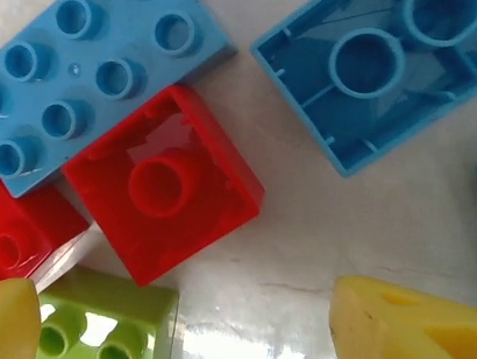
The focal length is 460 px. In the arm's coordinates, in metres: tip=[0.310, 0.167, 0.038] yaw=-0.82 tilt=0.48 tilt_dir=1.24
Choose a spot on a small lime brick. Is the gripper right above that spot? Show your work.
Small lime brick: at (100, 343)
Where the gripper would land: (207, 259)
Error right in the image: about -0.021 m
Error up in the image: about -0.016 m
Image right, in the arm's axes = (cos(yaw), sin(yaw)) = (cos(-0.82), sin(-0.82)) = (0.682, -0.731)
Image up, in the arm's axes = (-sin(yaw), cos(yaw)) = (0.731, 0.682)
Move = error right * image right + error up * image up = -0.021 * (0.682, -0.731) + (-0.016) * (0.731, 0.682) = (-0.026, 0.004) m
Goal = tip + move = (0.310, 0.167) + (-0.026, 0.004) = (0.284, 0.171) m
Distance to move = sqrt((-0.026)^2 + 0.004^2) = 0.026 m
Lined up (within 0.02 m)? 0.026 >= 0.02, so no
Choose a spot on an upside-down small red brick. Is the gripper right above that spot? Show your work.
Upside-down small red brick: at (162, 182)
Where the gripper would land: (207, 259)
Error right in the image: about -0.006 m
Error up in the image: about 0.023 m
Image right, in the arm's axes = (cos(yaw), sin(yaw)) = (cos(-0.82), sin(-0.82)) = (0.682, -0.731)
Image up, in the arm's axes = (-sin(yaw), cos(yaw)) = (0.731, 0.682)
Move = error right * image right + error up * image up = -0.006 * (0.682, -0.731) + 0.023 * (0.731, 0.682) = (0.013, 0.020) m
Goal = tip + move = (0.310, 0.167) + (0.013, 0.020) = (0.323, 0.187) m
Distance to move = sqrt(0.013^2 + 0.020^2) = 0.024 m
Lined up (within 0.02 m)? 0.024 >= 0.02, so no
